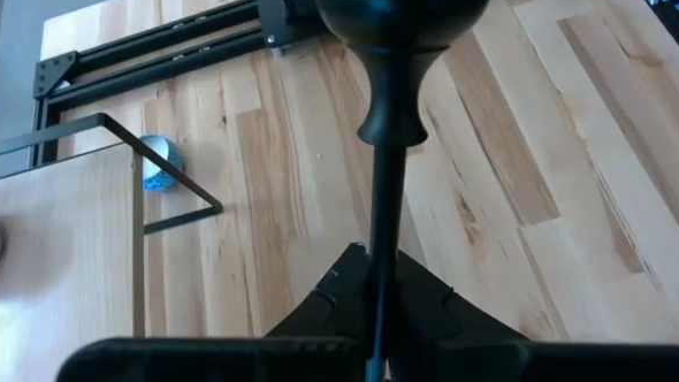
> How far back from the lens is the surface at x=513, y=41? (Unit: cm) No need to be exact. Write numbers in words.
Forty-three centimetres
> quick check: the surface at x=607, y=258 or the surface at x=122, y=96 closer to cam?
The surface at x=607, y=258
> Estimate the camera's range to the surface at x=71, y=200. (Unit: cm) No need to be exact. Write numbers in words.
Twenty-seven centimetres
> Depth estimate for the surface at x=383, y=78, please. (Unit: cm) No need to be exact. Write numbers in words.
Six centimetres
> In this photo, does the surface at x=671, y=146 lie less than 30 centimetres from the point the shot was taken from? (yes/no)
No
